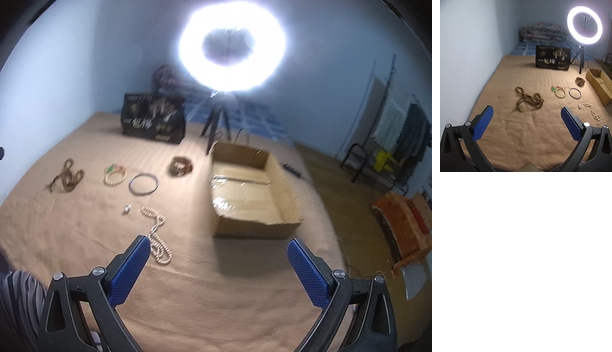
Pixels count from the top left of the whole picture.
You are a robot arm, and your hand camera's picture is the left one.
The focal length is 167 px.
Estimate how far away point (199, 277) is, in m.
0.234
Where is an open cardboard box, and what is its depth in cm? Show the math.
Pixel: (251, 190)
Endpoints: (210, 190), (291, 190)
Size in pixels = 291 - 210 = 81 px
True size ≈ 18.4 cm
Depth = focal length * true size / size in pixels = 167 * 18.4 / 81 = 37.9 cm
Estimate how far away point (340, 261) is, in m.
0.293
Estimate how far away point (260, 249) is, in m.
0.292
